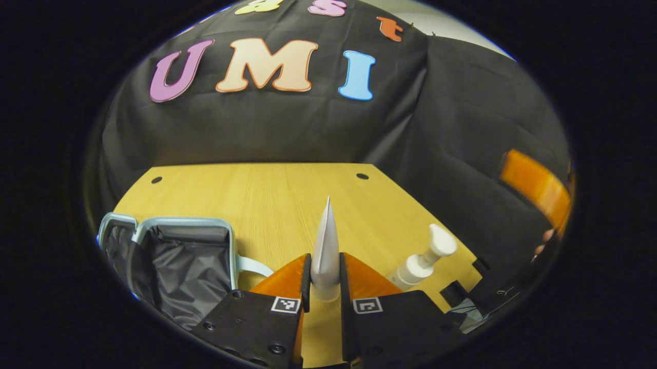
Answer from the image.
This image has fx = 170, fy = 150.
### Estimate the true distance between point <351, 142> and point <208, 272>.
Approximately 737 mm.

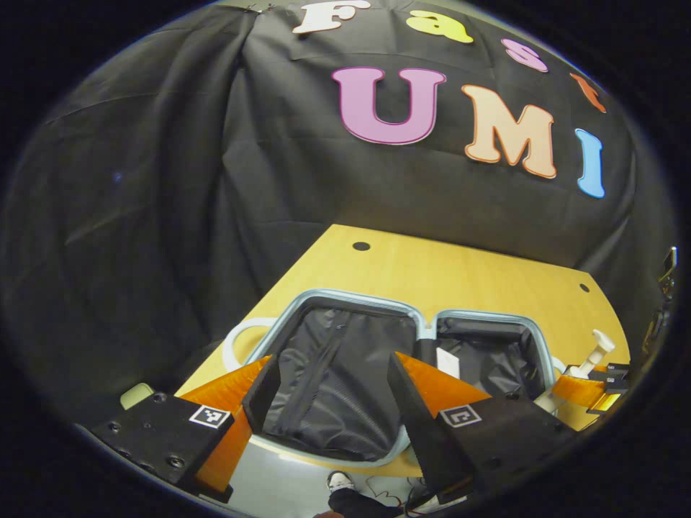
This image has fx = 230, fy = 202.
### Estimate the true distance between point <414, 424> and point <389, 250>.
Approximately 615 mm.

